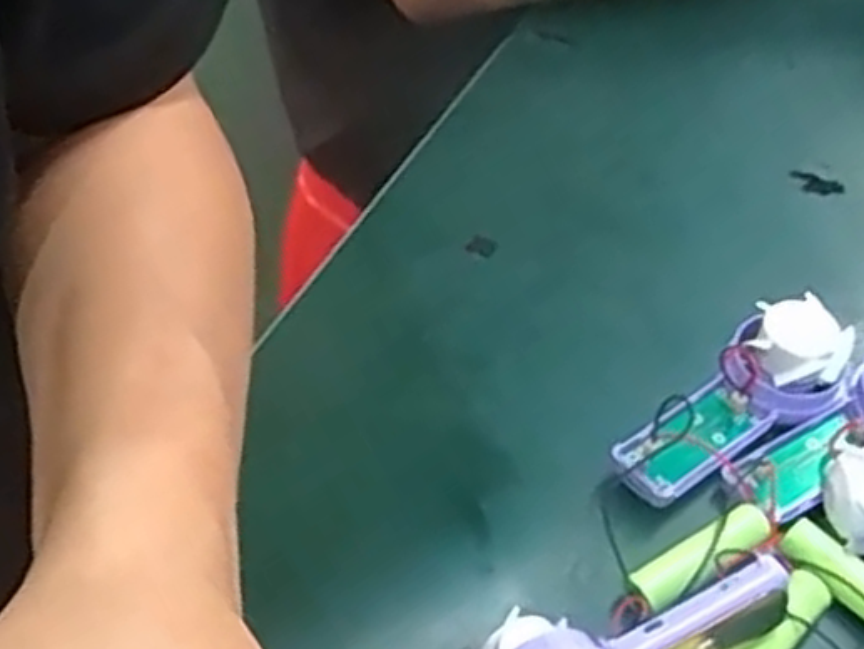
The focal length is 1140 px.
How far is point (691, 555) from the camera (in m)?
0.342
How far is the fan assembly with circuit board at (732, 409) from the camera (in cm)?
38.3
